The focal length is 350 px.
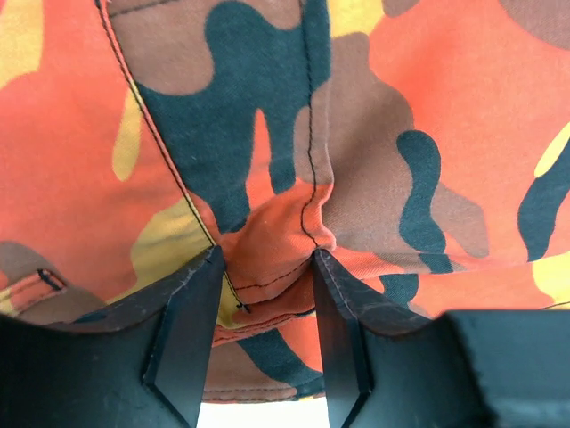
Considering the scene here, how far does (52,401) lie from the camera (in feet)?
0.155

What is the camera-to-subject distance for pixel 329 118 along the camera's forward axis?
0.132 metres

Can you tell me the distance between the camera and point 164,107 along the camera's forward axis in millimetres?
117

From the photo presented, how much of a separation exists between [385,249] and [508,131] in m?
0.069

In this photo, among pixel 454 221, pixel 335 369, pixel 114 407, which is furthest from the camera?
pixel 454 221

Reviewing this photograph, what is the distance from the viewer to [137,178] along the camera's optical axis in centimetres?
12.8

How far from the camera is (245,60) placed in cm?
11.5

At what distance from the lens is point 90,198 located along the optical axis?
0.424 feet

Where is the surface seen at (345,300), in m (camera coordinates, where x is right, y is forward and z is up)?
(0.017, 0.088, -0.021)

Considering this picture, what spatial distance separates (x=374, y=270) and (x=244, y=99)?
0.310ft

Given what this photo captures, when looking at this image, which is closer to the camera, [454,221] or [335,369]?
[335,369]

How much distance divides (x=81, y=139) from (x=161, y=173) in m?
0.029

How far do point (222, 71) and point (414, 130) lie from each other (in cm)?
7.7

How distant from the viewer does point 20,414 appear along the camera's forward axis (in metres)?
0.042

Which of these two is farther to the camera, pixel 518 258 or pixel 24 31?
pixel 518 258

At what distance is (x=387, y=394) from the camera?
5.6cm

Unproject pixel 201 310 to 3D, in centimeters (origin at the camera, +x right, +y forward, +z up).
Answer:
(-2.5, 11.6, -3.1)

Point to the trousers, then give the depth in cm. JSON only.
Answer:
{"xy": [374, 133], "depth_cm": 13.9}
